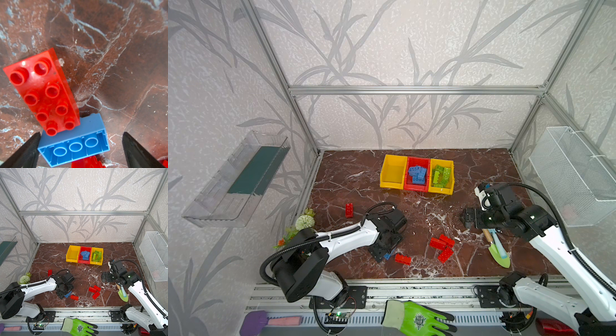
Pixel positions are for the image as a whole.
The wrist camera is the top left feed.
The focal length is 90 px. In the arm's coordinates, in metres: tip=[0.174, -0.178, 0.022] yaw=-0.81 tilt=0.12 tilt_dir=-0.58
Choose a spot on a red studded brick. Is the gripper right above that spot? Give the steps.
Red studded brick: pixel (41, 90)
Spot straight below the gripper: (80, 138)
Error right in the image ≈ -0.027 m
Error up in the image ≈ 0.054 m
Image right, in the arm's axes = (cos(yaw), sin(yaw)) = (cos(-0.81), sin(-0.81)) = (0.689, -0.724)
Image up, in the arm's axes = (-sin(yaw), cos(yaw)) = (0.724, 0.689)
Move = error right * image right + error up * image up = -0.027 * (0.689, -0.724) + 0.054 * (0.724, 0.689) = (0.020, 0.057) m
New position = tip + move = (0.174, -0.178) + (0.020, 0.057) = (0.194, -0.121) m
Length of the move = sqrt(0.020^2 + 0.057^2) = 0.060 m
Lined up (within 0.02 m)? 0.060 >= 0.02, so no
